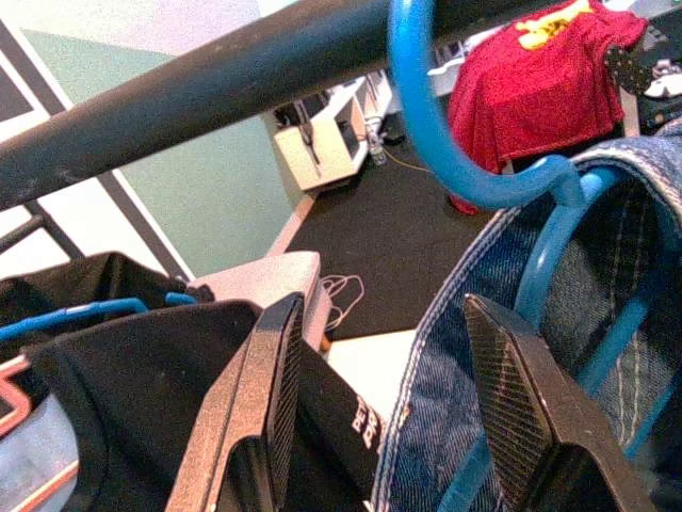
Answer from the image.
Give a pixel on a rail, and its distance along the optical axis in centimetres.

column 214, row 80, 11.9 cm

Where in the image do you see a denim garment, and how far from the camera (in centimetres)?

column 458, row 364, 14.2 cm

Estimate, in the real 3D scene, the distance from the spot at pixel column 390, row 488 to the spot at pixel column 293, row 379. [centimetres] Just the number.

7.0

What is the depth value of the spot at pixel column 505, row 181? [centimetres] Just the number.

9.3

